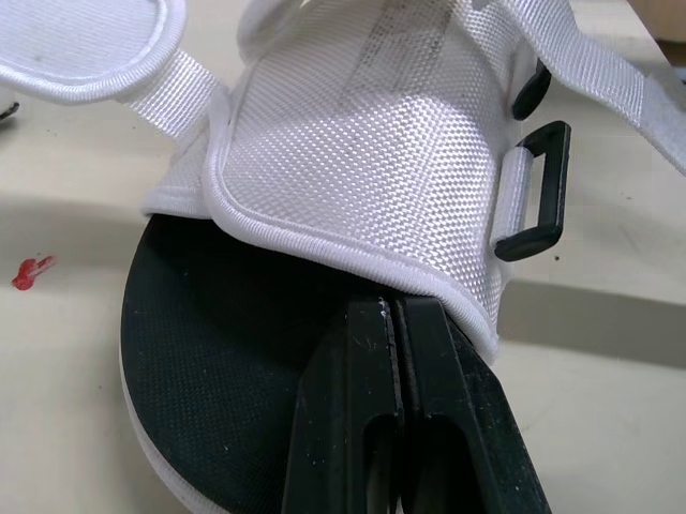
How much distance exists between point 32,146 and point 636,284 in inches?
9.05

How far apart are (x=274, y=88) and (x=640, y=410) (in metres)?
0.122

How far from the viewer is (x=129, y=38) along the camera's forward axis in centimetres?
11.1

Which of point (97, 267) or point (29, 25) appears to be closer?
point (29, 25)

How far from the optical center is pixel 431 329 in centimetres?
7.2

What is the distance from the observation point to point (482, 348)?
0.305ft

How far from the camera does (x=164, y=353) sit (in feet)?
0.323

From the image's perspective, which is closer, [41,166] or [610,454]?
[610,454]

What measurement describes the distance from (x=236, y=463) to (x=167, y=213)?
6.3cm

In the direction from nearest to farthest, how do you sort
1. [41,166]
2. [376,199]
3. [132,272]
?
[376,199]
[132,272]
[41,166]

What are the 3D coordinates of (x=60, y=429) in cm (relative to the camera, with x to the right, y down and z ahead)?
(-6.8, 4.1, 10.0)

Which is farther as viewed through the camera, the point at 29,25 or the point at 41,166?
the point at 41,166

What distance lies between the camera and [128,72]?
10.9 cm

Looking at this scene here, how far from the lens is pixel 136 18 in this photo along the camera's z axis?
112 mm

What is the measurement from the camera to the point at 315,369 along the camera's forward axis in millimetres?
68

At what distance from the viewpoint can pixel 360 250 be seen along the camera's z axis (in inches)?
3.08

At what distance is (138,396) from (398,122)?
8.3cm

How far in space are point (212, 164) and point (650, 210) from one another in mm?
153

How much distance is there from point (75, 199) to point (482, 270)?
0.142 m

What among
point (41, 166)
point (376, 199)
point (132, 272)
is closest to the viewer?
point (376, 199)

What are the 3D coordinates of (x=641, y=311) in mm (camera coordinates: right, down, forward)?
(89, 16, 125)

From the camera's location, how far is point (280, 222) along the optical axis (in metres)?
0.082

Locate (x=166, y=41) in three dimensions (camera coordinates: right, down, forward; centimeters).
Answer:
(-4.8, -5.9, 11.3)
